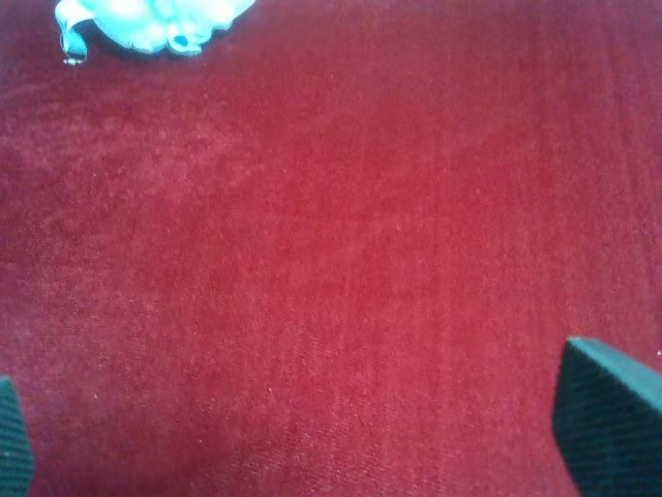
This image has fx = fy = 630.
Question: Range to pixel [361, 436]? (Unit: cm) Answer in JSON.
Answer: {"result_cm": 36.1}

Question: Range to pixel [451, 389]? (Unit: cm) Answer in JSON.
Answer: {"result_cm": 37.3}

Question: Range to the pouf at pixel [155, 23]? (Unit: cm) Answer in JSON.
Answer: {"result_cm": 50.3}

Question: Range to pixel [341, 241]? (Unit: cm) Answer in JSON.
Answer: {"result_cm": 43.2}

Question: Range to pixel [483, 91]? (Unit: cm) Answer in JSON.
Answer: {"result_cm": 50.1}

